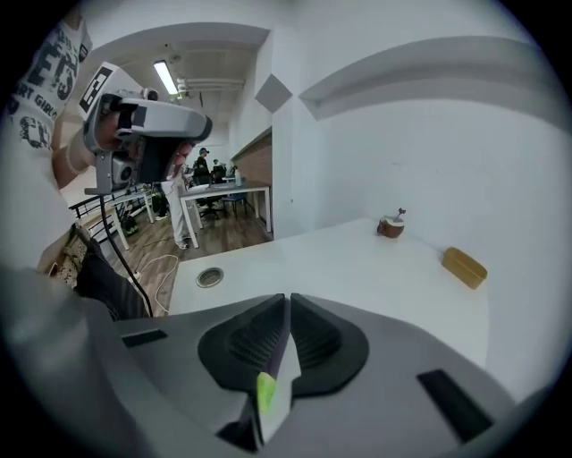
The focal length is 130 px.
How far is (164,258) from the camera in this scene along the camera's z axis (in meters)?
1.644

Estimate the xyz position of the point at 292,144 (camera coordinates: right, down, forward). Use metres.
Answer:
(0.038, -0.617, 0.907)

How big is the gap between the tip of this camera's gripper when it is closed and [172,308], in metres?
0.283

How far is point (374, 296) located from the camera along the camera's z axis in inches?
9.90

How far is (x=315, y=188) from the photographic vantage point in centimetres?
109.2

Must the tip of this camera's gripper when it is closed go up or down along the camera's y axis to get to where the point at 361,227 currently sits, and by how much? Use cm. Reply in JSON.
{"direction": "up", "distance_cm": 5.3}

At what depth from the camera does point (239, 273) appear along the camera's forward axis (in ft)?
1.052

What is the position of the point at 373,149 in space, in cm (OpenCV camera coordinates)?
(44.5, -40.5, 57.5)

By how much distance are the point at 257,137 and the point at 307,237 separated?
7.072 ft

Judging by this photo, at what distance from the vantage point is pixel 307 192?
1.084 meters

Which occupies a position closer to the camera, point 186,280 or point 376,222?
point 186,280

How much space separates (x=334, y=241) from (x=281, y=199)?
87.3cm

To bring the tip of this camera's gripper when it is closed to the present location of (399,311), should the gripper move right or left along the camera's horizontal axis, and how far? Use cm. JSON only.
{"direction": "right", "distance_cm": 24.4}

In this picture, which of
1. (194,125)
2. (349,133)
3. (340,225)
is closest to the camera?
(194,125)

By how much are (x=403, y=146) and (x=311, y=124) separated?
2.291 feet

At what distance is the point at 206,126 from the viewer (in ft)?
0.355

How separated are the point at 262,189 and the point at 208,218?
1955 mm

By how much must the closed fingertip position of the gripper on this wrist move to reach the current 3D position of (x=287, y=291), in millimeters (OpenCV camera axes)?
(7, 85, 170)

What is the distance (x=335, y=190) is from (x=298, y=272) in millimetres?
735

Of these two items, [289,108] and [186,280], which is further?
[289,108]

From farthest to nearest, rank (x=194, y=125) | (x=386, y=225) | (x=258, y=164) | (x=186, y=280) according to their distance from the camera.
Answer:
(x=258, y=164) → (x=386, y=225) → (x=186, y=280) → (x=194, y=125)

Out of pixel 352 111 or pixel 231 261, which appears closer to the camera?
pixel 231 261

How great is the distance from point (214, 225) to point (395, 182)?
10.071ft

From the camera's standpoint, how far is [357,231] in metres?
0.540

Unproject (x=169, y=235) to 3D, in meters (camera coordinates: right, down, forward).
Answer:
(-2.492, 0.171, 2.308)

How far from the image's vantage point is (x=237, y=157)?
487.2cm

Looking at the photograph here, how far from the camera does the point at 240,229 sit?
103.03 inches
